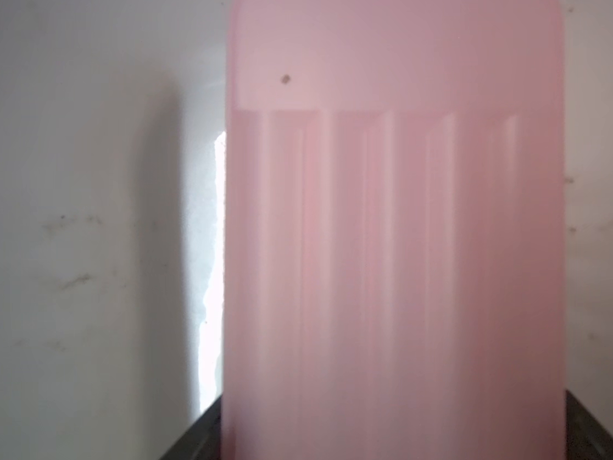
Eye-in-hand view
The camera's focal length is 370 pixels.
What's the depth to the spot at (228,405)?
I'd say 0.076m.

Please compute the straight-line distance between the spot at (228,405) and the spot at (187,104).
Roughly 0.088m.

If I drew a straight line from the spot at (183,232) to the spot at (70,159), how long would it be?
Looks like 0.034m.

